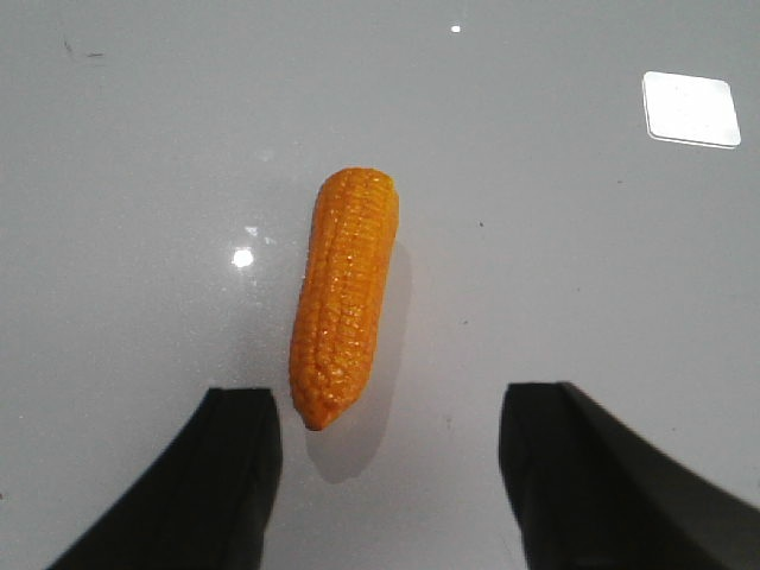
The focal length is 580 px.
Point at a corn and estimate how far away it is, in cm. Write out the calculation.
Location: (354, 222)
Edges: (318, 429), (364, 169)
Size in pixels = √((364 - 318)² + (429 - 169)²) = 264 px
True size ≈ 13.0 cm
Distance from the camera = focal length × true size / size in pixels = 580 × 13.0 / 264 = 28.6 cm
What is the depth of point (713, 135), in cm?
38.4
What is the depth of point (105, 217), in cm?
32.9
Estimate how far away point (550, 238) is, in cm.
33.7
